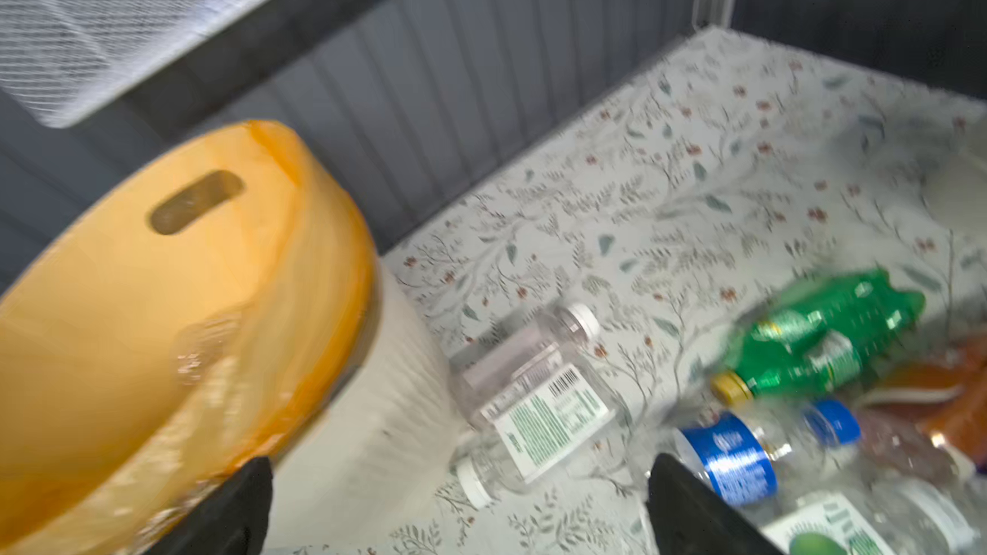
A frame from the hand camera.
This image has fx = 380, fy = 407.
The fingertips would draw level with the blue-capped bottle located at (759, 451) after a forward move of 117 mm.
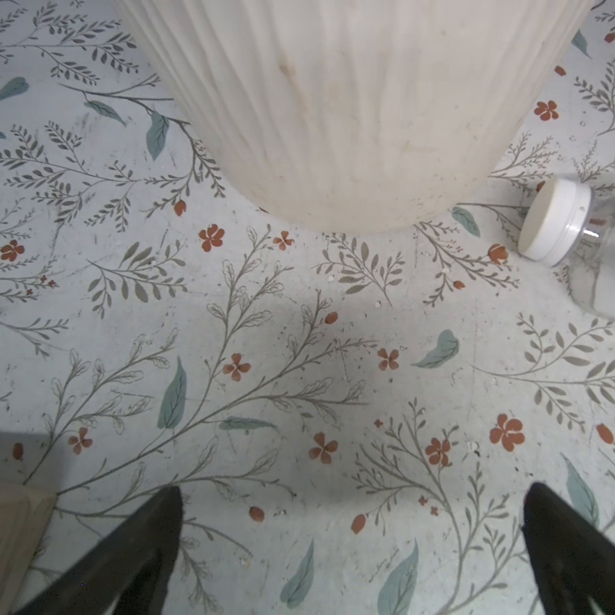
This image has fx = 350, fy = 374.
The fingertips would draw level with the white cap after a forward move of 102 mm.
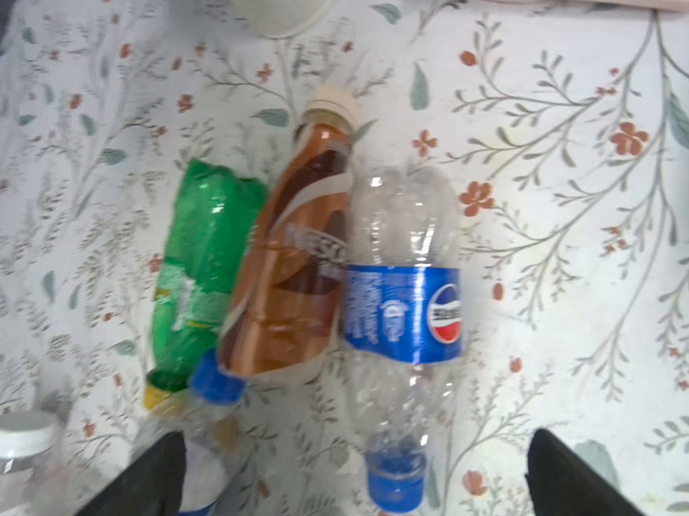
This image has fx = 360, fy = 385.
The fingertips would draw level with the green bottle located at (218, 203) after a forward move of 143 mm.
